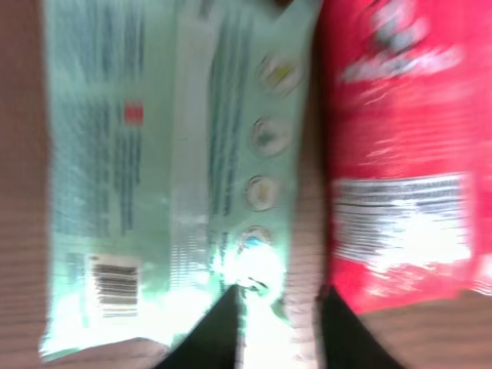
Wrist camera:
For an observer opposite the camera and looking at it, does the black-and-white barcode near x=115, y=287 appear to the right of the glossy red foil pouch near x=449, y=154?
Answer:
Yes.
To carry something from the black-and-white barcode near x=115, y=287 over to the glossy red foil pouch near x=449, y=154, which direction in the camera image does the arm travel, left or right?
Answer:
Right.
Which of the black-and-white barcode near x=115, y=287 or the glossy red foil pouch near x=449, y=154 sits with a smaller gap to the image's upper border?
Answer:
The glossy red foil pouch.
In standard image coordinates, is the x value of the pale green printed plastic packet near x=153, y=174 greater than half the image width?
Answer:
No.
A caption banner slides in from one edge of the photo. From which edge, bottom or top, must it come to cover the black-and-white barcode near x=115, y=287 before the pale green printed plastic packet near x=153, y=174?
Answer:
Bottom.
